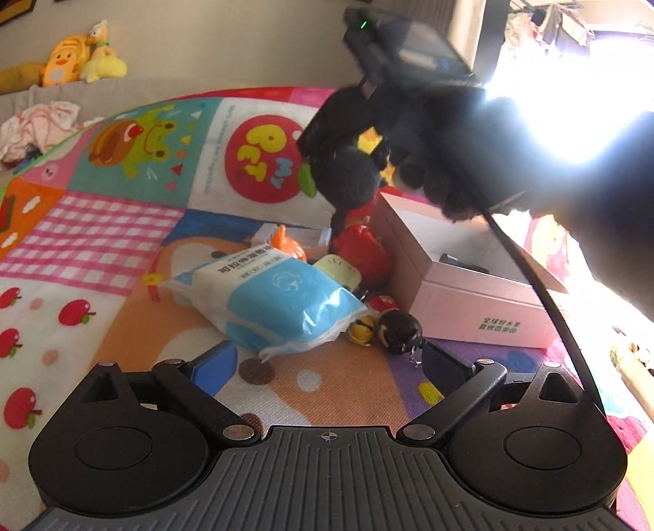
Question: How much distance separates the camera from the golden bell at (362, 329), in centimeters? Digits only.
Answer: 21.6

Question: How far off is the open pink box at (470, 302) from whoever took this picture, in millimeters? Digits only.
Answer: 229

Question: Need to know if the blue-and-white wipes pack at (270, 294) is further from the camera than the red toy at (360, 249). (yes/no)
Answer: no

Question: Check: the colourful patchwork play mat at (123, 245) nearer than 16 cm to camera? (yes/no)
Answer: no

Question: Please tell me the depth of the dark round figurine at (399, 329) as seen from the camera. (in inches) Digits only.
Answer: 8.2

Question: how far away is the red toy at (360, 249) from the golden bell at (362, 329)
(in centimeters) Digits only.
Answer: 8.7

